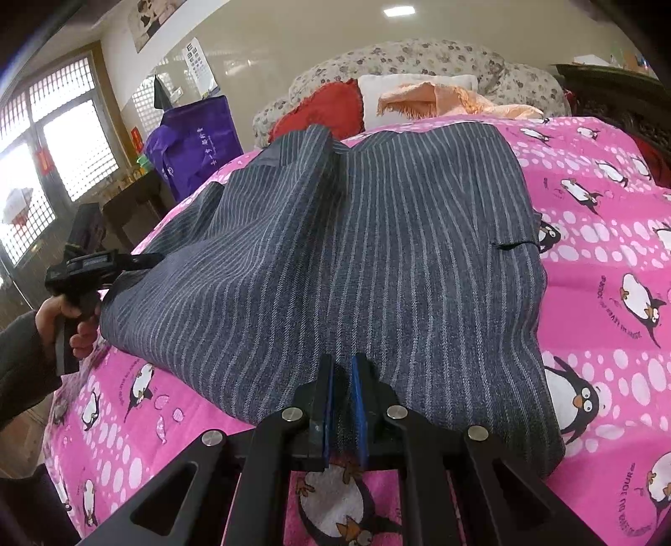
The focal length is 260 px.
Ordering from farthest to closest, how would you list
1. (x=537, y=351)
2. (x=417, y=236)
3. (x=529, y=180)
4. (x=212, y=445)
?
1. (x=529, y=180)
2. (x=417, y=236)
3. (x=537, y=351)
4. (x=212, y=445)

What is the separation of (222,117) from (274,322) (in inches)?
32.29

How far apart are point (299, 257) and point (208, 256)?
0.336 feet

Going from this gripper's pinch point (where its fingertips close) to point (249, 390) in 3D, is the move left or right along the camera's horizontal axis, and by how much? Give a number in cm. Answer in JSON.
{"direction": "left", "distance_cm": 4.6}

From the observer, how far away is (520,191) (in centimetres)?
13.8

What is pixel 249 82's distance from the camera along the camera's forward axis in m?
1.027

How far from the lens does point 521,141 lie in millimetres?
219

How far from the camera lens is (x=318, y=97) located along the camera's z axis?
28.41 inches

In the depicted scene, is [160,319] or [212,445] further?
[160,319]

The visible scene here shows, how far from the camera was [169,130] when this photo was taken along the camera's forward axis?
53.2cm

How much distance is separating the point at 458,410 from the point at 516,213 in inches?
4.92

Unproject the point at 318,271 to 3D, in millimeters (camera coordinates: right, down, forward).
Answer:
(-12, -15, 148)

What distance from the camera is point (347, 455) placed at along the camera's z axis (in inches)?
3.79

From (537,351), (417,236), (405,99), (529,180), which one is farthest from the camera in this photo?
(405,99)

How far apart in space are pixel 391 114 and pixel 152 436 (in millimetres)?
848

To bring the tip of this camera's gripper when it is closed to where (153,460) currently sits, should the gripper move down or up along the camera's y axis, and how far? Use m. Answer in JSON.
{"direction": "down", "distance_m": 0.067}

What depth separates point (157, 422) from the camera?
13.1cm

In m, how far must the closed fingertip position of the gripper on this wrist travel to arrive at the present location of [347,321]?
0.025

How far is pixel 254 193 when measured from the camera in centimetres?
24.4

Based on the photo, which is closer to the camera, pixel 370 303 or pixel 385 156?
pixel 370 303

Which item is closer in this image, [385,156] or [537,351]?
[537,351]

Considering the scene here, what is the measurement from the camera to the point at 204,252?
21.0cm

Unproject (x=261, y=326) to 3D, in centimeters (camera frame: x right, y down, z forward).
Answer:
(-4.2, 1.5, 13.3)

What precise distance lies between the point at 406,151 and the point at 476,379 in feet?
0.702

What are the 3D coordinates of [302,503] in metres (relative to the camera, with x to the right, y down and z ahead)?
(-0.016, 0.091, 0.088)

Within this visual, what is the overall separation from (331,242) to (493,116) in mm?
443

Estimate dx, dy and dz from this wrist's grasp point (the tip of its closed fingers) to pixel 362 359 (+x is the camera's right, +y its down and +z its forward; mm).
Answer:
(9, -9, -16)
